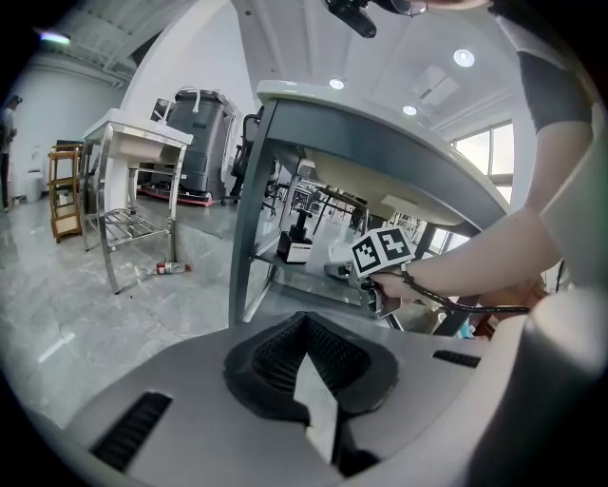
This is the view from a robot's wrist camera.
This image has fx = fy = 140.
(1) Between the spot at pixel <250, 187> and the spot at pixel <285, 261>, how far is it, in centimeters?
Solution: ~19.1 cm.
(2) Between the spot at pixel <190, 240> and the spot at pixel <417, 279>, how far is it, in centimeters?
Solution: ~98.4 cm.
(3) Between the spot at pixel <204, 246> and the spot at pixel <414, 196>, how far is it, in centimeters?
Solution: ~91.2 cm.
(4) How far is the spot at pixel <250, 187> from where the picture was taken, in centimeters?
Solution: ~22.8 cm.
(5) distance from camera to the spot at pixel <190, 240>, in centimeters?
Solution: ~70.7 cm.
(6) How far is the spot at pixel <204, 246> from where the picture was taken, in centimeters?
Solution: ~70.4 cm.
